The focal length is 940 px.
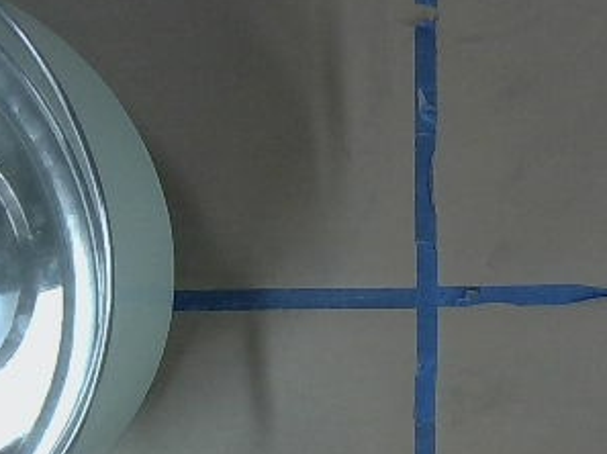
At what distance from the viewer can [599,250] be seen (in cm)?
44.4

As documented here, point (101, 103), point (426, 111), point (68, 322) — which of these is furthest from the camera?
point (426, 111)

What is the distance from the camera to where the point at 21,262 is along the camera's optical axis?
41.4 centimetres

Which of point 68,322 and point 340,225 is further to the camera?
point 340,225

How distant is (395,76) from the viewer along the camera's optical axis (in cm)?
44.4

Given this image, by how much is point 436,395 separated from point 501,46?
167 millimetres

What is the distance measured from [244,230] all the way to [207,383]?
7.7cm

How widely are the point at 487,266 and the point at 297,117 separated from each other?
4.48 inches

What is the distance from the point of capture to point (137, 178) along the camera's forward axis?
405 millimetres

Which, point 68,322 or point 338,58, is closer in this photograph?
point 68,322

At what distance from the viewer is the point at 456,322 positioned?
44.9 cm

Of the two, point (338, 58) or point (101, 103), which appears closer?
point (101, 103)

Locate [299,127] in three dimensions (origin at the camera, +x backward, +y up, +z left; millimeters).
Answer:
(-448, 46, 2)

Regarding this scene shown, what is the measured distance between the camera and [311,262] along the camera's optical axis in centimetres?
45.1

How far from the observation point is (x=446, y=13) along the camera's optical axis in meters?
0.441

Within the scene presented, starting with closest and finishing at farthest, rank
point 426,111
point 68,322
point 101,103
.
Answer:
point 68,322, point 101,103, point 426,111

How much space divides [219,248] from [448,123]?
12.2 cm

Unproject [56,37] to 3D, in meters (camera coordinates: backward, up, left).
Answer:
(-0.416, 0.079, 0.104)

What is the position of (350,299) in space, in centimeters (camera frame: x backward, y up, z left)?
(-45.1, -3.5, -2.2)

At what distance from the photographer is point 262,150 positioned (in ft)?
1.473

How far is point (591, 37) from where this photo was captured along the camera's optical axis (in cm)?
43.8

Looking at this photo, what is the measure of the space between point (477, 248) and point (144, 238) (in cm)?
15.7

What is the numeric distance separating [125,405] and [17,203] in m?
0.098
